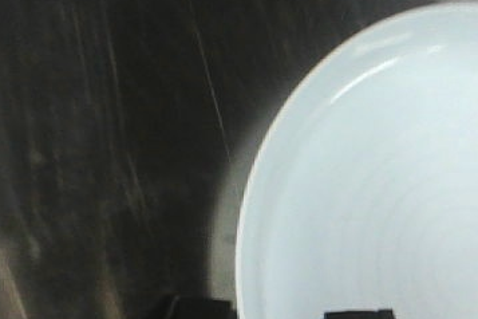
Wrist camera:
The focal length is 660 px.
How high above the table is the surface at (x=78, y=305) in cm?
0.0 centimetres
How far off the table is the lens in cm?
21.4 centimetres
